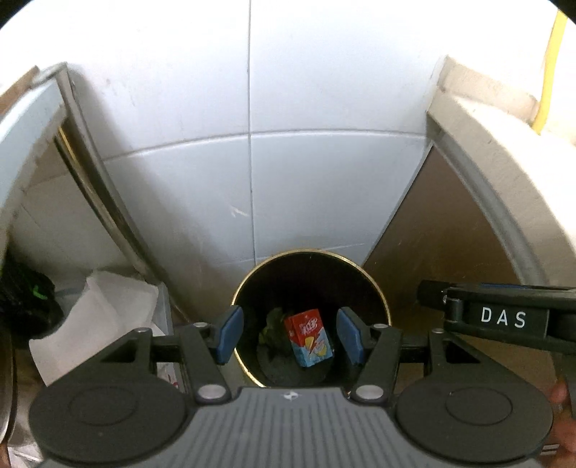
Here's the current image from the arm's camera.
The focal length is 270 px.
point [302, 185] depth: 0.32 m
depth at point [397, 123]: 0.26 m
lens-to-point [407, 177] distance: 0.34 m
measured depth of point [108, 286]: 0.34 m
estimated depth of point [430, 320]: 0.34 m
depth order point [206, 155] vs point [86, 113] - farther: point [206, 155]
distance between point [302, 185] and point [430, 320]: 0.26 m
